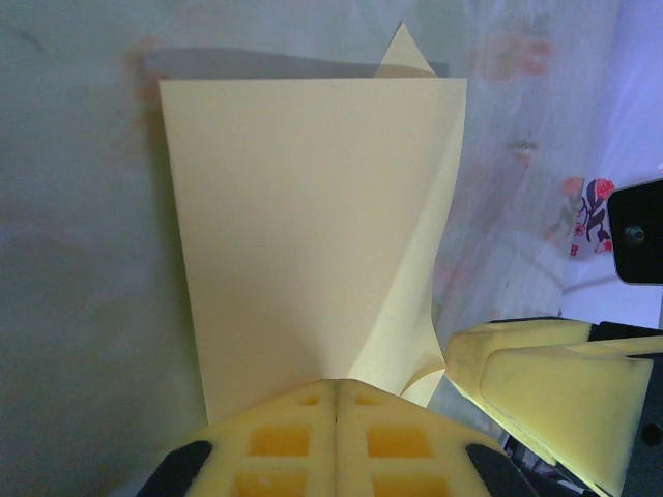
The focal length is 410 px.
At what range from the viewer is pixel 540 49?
0.204 m

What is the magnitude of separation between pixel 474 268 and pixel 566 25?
0.170 metres

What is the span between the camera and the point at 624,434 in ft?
0.332

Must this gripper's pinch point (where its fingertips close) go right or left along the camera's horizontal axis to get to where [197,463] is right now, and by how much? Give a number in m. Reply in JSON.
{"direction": "left", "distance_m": 0.021}

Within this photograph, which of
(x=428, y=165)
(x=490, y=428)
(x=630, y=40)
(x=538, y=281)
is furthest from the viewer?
(x=630, y=40)

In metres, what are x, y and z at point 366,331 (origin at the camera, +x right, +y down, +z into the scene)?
(0.009, 0.023, 0.110)

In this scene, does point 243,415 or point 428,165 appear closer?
point 243,415

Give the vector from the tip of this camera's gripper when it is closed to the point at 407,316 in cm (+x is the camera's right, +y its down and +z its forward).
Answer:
(2.3, -0.8, 3.6)

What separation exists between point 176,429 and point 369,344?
6.0cm

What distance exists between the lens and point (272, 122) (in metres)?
0.069

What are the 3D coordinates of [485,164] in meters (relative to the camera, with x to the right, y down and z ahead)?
(0.064, -0.035, 0.169)

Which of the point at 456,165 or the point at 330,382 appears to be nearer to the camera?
the point at 330,382

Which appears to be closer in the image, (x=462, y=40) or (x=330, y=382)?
(x=330, y=382)

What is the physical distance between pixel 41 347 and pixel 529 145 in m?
0.242

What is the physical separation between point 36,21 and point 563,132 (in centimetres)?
34.2

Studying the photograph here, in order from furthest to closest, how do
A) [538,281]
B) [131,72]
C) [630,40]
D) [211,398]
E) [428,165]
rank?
[630,40] → [538,281] → [428,165] → [211,398] → [131,72]

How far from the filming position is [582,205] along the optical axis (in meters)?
0.559

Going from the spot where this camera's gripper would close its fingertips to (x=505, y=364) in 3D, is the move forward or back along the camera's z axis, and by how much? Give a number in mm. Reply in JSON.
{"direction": "forward", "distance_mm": 25}

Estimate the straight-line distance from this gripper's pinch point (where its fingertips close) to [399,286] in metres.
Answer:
0.038

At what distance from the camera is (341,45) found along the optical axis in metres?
0.080

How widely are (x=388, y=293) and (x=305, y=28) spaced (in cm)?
7.2

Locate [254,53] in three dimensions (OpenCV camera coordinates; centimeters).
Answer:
(-1.2, -3.0, 6.3)

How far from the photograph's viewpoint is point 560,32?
0.235m

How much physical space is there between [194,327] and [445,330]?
0.128 m

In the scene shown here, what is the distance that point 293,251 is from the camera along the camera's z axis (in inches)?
3.17

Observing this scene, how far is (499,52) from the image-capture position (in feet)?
0.511

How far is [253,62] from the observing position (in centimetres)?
6.4
